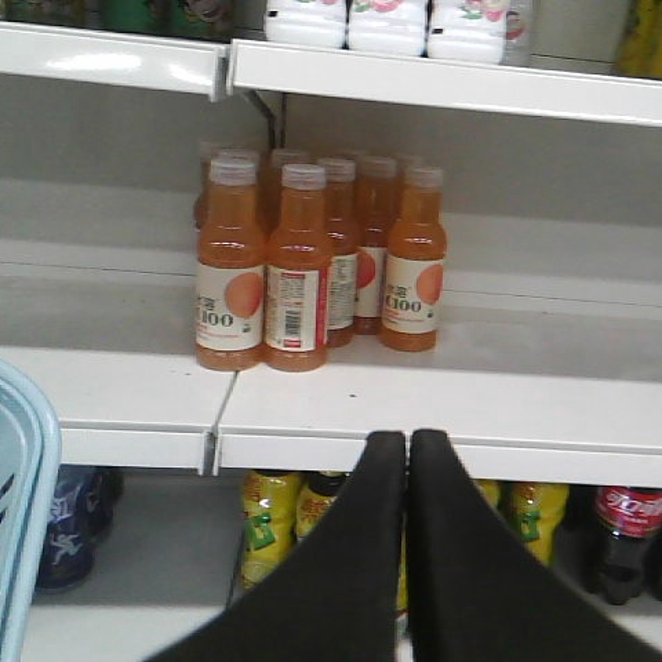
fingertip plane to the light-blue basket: 17.7 cm.
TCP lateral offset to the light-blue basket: Left 17.9 cm.
